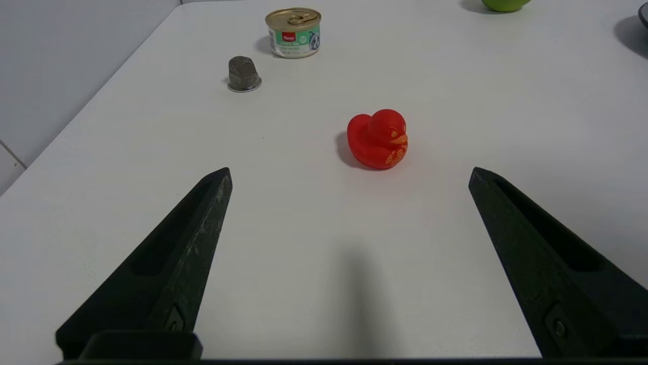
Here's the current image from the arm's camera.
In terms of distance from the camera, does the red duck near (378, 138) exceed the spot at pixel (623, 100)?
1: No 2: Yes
1: No

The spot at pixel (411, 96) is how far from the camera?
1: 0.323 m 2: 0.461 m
1: 0.323 m

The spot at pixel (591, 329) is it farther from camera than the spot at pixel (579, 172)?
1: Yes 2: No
2: No

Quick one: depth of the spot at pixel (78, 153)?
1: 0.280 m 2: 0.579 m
1: 0.280 m

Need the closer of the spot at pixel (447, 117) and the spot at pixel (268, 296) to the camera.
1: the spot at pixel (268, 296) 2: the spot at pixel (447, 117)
1: the spot at pixel (268, 296)

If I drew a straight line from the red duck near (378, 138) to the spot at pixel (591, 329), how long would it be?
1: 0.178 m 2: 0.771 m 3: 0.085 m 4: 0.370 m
1: 0.178 m

